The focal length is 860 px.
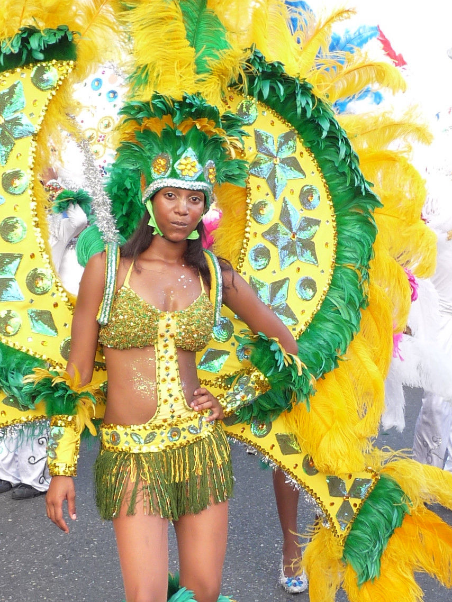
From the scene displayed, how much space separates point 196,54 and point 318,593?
1837 mm

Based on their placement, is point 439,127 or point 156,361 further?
point 439,127

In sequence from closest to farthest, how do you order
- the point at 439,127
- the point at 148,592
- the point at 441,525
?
1. the point at 148,592
2. the point at 441,525
3. the point at 439,127

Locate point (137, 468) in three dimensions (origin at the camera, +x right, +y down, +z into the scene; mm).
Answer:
(-250, 478, 2421)

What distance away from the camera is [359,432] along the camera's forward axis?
283cm

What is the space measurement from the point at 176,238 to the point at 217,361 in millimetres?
573

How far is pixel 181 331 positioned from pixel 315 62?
1.01 meters

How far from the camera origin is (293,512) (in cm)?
378

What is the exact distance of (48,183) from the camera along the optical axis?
3.39 metres

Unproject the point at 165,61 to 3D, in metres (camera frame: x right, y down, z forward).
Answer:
(-0.17, -0.69, 2.50)

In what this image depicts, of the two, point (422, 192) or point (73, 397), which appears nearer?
point (73, 397)

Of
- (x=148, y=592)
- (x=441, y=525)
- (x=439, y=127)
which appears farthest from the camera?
(x=439, y=127)

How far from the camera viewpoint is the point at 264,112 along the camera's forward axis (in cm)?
279

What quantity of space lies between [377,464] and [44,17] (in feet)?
5.72

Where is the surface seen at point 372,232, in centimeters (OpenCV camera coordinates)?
(48, -22, 284)

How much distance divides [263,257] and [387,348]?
0.52 metres

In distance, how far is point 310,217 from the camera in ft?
9.45

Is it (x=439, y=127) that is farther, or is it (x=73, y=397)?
(x=439, y=127)

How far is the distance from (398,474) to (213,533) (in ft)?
2.29

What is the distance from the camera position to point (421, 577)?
421 cm

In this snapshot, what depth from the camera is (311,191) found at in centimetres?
287

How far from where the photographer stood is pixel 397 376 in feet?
12.4

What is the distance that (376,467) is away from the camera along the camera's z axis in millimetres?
2854
